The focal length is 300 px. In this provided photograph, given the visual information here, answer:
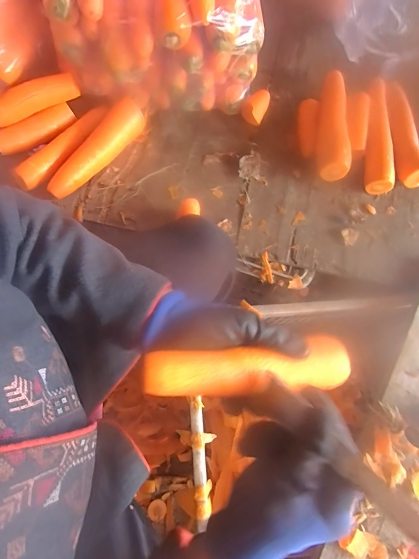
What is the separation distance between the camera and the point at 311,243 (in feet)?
1.779

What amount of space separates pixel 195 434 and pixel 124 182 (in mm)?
449

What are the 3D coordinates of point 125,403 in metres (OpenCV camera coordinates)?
(-0.190, 0.280, 0.677)

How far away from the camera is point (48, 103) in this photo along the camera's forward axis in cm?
54.0

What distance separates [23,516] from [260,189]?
0.540m

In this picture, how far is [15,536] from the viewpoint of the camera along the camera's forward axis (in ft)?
0.565

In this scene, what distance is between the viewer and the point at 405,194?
0.571 metres

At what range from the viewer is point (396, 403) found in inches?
18.06

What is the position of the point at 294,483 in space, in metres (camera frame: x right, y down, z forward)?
(0.060, 0.145, 0.214)

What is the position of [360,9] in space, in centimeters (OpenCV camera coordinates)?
(27.0, -48.3, 55.1)

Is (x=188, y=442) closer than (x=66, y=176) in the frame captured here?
Yes

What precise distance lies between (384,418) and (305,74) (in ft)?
2.215

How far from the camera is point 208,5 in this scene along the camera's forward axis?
43.1cm

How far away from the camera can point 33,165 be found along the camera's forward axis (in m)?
0.525

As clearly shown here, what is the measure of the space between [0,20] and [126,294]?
50.9 cm

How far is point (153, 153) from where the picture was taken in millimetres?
586

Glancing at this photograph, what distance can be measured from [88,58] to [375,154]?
1.662ft

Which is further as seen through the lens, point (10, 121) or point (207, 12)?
point (10, 121)

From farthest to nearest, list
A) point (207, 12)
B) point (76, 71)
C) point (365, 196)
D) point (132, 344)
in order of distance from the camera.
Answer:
1. point (365, 196)
2. point (76, 71)
3. point (207, 12)
4. point (132, 344)

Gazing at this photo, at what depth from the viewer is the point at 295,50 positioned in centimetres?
63.8

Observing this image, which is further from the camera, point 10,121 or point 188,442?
point 10,121

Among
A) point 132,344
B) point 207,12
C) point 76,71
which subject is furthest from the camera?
point 76,71

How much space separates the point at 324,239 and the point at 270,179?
5.98 inches
